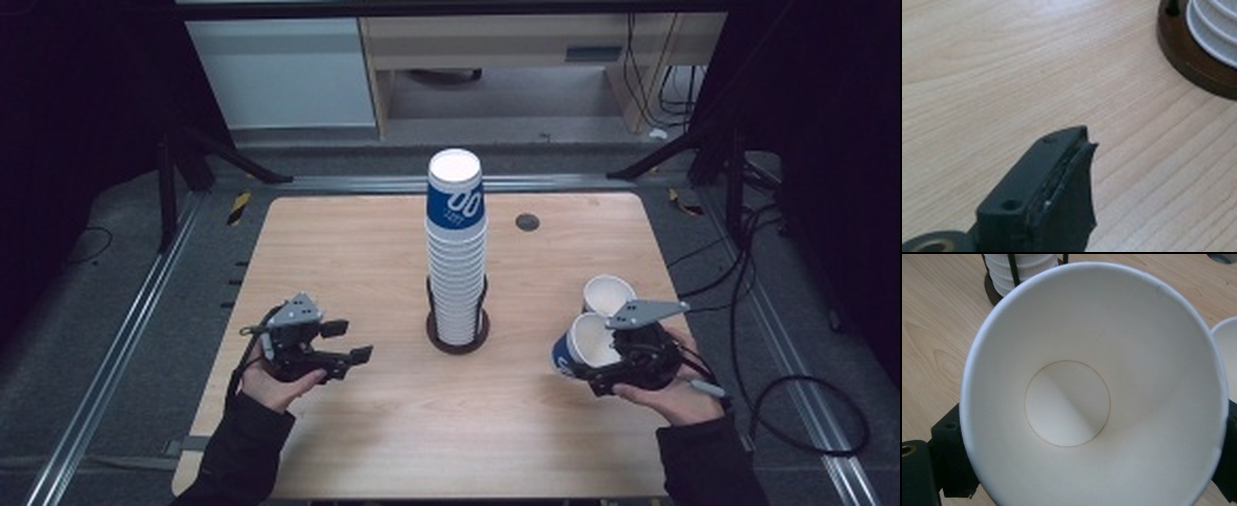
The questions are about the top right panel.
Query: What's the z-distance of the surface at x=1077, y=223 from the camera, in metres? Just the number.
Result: 0.093
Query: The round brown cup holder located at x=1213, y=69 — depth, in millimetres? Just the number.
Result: 234
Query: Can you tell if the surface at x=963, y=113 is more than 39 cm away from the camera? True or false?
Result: false
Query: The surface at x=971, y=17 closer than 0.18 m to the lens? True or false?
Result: false
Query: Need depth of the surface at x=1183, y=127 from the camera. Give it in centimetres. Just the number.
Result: 22.6
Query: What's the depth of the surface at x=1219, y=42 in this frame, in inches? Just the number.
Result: 9.1
